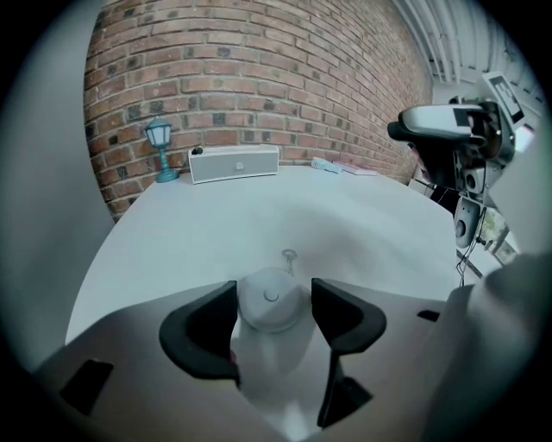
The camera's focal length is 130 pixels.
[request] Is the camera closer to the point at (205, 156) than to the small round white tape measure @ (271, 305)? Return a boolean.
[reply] false
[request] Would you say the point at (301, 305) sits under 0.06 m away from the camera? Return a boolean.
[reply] false
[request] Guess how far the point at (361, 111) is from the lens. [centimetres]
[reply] roughly 52.7 cm
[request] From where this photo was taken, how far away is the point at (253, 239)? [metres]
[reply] roughly 0.160 m
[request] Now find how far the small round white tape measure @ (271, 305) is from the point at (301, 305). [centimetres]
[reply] roughly 2.3 cm
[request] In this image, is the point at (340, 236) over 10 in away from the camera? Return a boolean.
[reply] false
